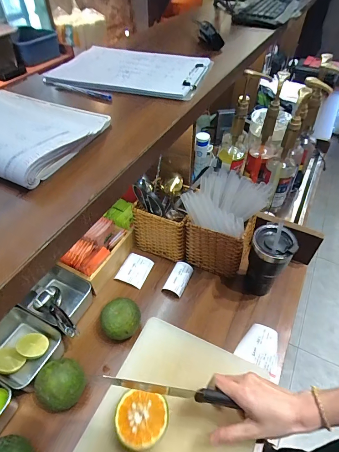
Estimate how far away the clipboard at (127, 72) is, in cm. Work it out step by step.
Edge pixels: (46, 71), (197, 87)
Physical span: about 32.2 cm
Apparent span = sqrt((197 - 46)^2 + (87 - 71)^2) = 152 px
Focal length: about 280 px
Depth = focal length * physical span / apparent span = 280 * 32.2 / 152 = 59.3 cm
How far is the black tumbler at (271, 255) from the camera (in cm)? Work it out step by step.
Edge pixels: (288, 229), (246, 291)
Physical span: about 15.4 cm
Apparent span = sqrt((288 - 246)^2 + (291 - 229)^2) = 75 px
Depth = focal length * physical span / apparent span = 280 * 15.4 / 75 = 57.5 cm
